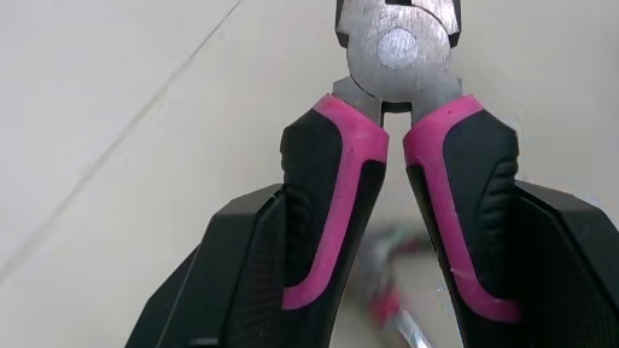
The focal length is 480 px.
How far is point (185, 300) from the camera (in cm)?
6.0
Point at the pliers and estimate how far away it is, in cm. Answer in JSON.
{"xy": [397, 25], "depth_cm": 10.7}
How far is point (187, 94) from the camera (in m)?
0.254
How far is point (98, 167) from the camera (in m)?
0.245
